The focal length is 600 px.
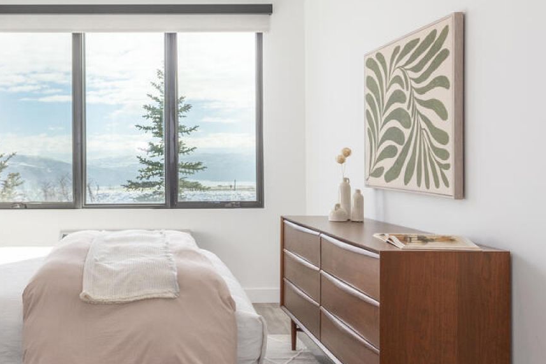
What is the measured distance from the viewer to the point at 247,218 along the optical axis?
5.02 m

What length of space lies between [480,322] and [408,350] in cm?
28

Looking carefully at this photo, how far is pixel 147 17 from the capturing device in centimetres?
472

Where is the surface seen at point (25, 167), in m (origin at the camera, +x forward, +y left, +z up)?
(4.66, 2.06, 0.12)

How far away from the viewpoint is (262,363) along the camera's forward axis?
2.34 meters

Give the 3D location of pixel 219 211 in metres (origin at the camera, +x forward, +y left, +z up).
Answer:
(4.98, 0.47, -0.25)

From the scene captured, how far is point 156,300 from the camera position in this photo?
7.13ft

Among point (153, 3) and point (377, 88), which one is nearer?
point (377, 88)

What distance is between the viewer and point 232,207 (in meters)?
5.03

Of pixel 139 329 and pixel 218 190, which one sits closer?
pixel 139 329

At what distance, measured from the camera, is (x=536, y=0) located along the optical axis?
236 centimetres

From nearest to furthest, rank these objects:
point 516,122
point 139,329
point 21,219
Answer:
1. point 139,329
2. point 516,122
3. point 21,219

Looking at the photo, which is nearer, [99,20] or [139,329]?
[139,329]

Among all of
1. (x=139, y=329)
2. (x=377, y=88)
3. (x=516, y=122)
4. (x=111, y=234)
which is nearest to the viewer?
(x=139, y=329)

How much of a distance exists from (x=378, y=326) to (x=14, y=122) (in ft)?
11.5

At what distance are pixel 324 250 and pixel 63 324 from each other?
1454 mm

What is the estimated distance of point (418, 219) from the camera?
10.6 ft

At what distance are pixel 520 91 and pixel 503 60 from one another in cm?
16

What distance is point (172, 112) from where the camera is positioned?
495 centimetres

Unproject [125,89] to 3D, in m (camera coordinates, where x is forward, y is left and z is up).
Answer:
(4.86, 1.25, 0.78)

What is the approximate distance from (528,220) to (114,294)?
154 centimetres

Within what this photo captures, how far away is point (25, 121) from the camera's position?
15.3 ft

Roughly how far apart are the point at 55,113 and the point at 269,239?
6.80 ft
